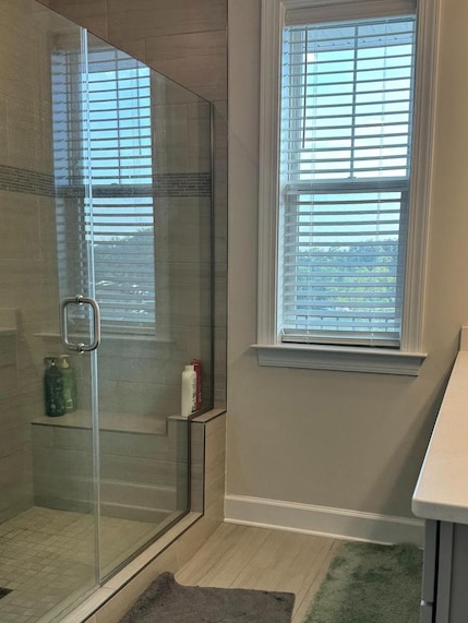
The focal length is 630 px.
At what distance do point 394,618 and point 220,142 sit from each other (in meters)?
2.04

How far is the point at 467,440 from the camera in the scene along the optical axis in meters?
1.25

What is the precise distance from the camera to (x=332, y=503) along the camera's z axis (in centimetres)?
275

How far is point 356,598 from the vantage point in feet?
7.22

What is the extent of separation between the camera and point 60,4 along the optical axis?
304cm

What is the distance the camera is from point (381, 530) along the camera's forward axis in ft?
8.73

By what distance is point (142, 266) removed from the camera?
8.42 ft

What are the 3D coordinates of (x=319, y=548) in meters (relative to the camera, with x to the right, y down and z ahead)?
(0.37, 1.02, 2.64)

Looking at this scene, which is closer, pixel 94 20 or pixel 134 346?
pixel 134 346

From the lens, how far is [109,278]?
2385 millimetres

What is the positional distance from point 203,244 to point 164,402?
28.3 inches

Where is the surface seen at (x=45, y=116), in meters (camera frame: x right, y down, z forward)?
(-0.65, -0.67, 2.27)

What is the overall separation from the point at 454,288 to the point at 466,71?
2.70ft

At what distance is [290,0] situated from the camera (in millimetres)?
2652

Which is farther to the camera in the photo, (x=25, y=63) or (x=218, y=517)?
(x=218, y=517)

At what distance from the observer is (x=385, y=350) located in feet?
8.50

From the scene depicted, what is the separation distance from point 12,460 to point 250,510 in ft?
3.60

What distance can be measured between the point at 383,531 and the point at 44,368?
1576mm

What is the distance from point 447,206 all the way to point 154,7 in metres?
1.56

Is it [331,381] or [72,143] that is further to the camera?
[331,381]

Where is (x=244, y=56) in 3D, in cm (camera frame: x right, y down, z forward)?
(5, -108, 275)
